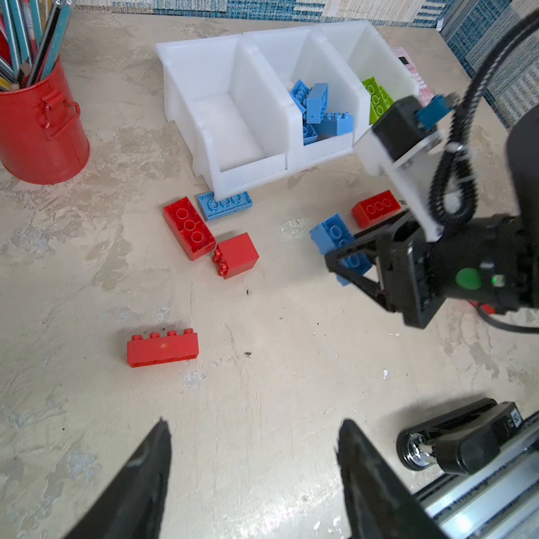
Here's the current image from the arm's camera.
Sliding the blue brick at column 317, row 98 over to the blue lego at column 213, row 208 would move it in the image in this vertical direction: down.
In this picture, the blue brick at column 317, row 98 is positioned, with respect to the blue lego at column 213, row 208, to the right.
